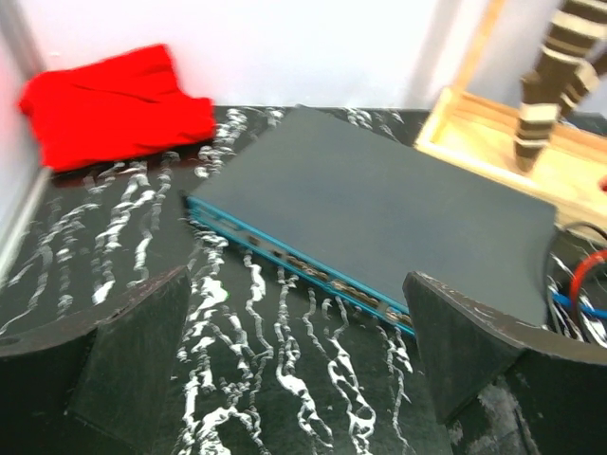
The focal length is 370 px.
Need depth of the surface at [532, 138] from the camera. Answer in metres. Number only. 0.578
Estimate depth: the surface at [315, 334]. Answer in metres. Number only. 0.416
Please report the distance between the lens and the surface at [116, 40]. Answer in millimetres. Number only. 587
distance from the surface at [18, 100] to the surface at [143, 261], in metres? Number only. 0.355
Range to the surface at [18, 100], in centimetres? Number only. 56.2
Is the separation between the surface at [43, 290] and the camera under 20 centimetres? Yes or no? No.
